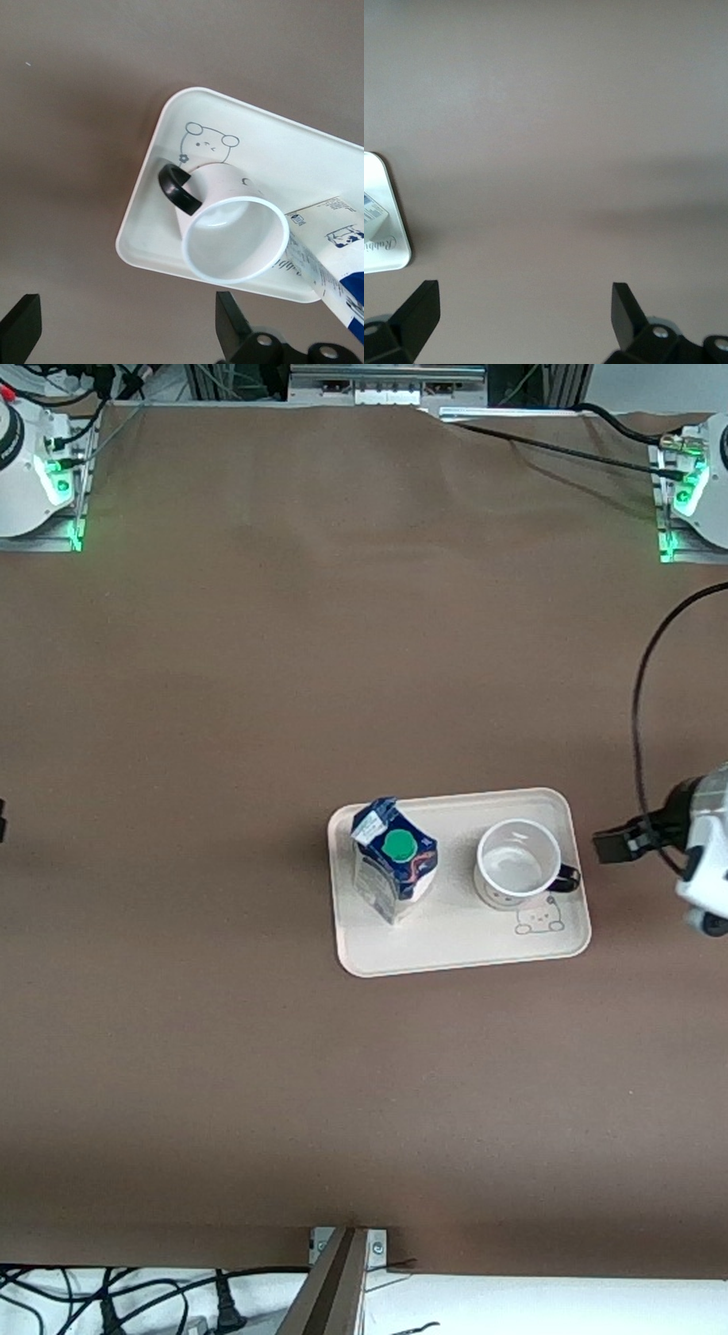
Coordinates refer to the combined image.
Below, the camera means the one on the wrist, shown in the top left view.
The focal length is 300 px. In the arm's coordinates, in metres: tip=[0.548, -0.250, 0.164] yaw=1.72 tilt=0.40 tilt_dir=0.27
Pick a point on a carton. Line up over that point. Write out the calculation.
Carton: pixel (353, 275)
Where the gripper would land: (130, 170)
Offset right in the picture ≈ 0.191 m
Offset up in the picture ≈ -0.058 m
Picture right, in the arm's axes = (cos(yaw), sin(yaw)) = (cos(1.72), sin(1.72)) = (-0.149, 0.989)
Picture up, in the arm's axes = (-sin(yaw), cos(yaw)) = (-0.989, -0.149)
Move = offset right · picture right + offset up · picture up = 0.191 · (-0.149, 0.989) + (-0.058) · (-0.989, -0.149) = (0.029, 0.198) m
New position = tip + move = (0.548, -0.250) + (0.029, 0.198) = (0.577, -0.052) m
Distance to move = √(0.029² + 0.198²) = 0.200 m
Lined up to begin with (within 0.02 m)? 0.200 ≥ 0.02, so no
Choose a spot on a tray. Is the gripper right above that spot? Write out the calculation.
Tray: pixel (154, 230)
Where the gripper would land: (130, 170)
Offset right in the picture ≈ 0.025 m
Offset up in the picture ≈ -0.077 m
Picture right, in the arm's axes = (cos(yaw), sin(yaw)) = (cos(1.72), sin(1.72)) = (-0.149, 0.989)
Picture up, in the arm's axes = (-sin(yaw), cos(yaw)) = (-0.989, -0.149)
Move = offset right · picture right + offset up · picture up = 0.025 · (-0.149, 0.989) + (-0.077) · (-0.989, -0.149) = (0.072, 0.036) m
New position = tip + move = (0.548, -0.250) + (0.072, 0.036) = (0.620, -0.214) m
Distance to move = √(0.072² + 0.036²) = 0.080 m
Lined up (within 0.02 m)? 0.080 ≥ 0.02, so no
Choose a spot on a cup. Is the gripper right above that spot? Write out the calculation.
Cup: pixel (231, 230)
Where the gripper would land: (130, 170)
Offset right in the picture ≈ 0.117 m
Offset up in the picture ≈ -0.079 m
Picture right, in the arm's axes = (cos(yaw), sin(yaw)) = (cos(1.72), sin(1.72)) = (-0.149, 0.989)
Picture up, in the arm's axes = (-sin(yaw), cos(yaw)) = (-0.989, -0.149)
Move = offset right · picture right + offset up · picture up = 0.117 · (-0.149, 0.989) + (-0.079) · (-0.989, -0.149) = (0.061, 0.127) m
New position = tip + move = (0.548, -0.250) + (0.061, 0.127) = (0.609, -0.123) m
Distance to move = √(0.061² + 0.127²) = 0.141 m
Lined up (within 0.02 m)? 0.141 ≥ 0.02, so no
